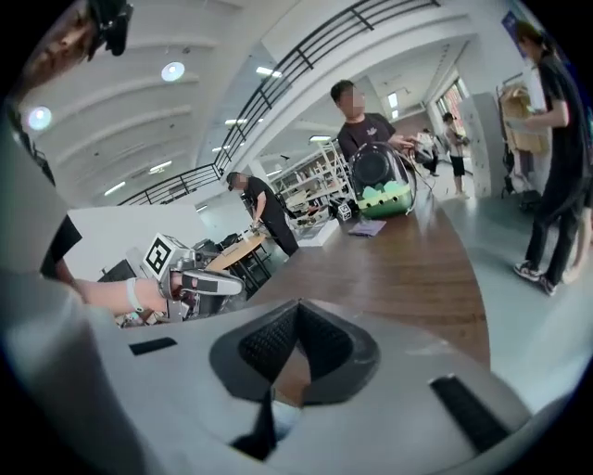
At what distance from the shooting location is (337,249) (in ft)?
2.218

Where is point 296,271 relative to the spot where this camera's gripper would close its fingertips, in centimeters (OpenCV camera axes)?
(0.4, 12.9, 55.2)

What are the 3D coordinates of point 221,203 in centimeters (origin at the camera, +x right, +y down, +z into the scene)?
(-322.8, -127.2, 546.8)

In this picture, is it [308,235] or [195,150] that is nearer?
[308,235]

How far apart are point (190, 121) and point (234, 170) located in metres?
2.523

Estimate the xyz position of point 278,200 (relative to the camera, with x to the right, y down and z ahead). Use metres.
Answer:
(-0.283, -0.481, 2.018)

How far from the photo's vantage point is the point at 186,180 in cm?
435.0

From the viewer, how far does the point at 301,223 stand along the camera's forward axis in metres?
4.227

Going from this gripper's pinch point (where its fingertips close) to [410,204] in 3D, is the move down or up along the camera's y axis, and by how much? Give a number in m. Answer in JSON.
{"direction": "up", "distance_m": 0.203}

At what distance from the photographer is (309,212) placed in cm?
383.1

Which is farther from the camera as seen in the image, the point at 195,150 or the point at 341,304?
the point at 195,150

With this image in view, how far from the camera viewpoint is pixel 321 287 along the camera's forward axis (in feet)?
1.622

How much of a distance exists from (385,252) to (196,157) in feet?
22.987

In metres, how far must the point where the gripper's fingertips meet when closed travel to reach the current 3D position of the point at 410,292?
0.382

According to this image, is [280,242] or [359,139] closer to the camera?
[359,139]

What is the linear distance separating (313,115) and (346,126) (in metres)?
3.081

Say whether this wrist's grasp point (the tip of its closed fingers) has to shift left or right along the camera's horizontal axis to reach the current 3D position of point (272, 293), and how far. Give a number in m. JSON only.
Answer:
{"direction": "left", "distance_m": 0.102}

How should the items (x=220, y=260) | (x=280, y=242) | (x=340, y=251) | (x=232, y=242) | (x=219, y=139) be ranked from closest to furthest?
1. (x=340, y=251)
2. (x=220, y=260)
3. (x=280, y=242)
4. (x=232, y=242)
5. (x=219, y=139)

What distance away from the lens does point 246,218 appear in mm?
6040

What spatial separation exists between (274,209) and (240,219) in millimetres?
4545

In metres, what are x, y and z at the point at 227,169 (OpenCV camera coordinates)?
(-2.487, -2.274, 4.400)

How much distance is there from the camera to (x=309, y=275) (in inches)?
23.41

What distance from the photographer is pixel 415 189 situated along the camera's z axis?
0.595m

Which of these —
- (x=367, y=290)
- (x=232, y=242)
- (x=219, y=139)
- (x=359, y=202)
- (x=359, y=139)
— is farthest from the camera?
(x=219, y=139)

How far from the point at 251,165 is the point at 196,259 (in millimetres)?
4135

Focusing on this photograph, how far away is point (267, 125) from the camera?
8.645 ft

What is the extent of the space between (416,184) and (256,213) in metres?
1.771
